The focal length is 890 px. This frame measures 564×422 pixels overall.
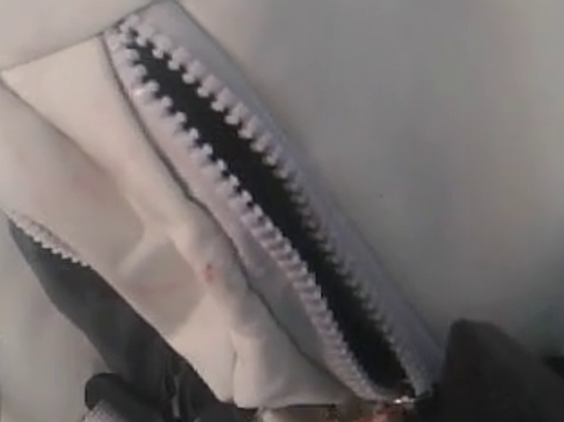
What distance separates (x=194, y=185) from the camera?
5.86 inches

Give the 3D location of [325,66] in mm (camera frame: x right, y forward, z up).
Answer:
(8, 161, 26)

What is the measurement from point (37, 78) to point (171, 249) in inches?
1.49

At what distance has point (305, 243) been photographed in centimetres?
16.1

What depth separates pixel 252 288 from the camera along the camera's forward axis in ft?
0.527

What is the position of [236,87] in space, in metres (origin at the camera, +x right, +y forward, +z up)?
(-0.008, 0.150, 0.021)

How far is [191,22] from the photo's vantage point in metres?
0.148

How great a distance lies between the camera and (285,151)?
15.5cm

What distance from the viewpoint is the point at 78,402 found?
9.73 inches

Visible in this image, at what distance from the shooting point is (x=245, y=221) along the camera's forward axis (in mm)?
151

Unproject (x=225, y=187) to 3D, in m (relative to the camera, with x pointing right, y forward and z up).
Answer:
(-0.009, 0.148, 0.004)

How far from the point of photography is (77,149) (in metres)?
0.154

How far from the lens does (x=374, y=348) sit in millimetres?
176

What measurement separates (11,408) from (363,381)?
0.119 m

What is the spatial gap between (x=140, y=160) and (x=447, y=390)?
0.198 ft

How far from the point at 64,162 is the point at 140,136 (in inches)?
0.64

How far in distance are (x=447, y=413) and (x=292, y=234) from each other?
0.157ft

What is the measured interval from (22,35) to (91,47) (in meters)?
0.013
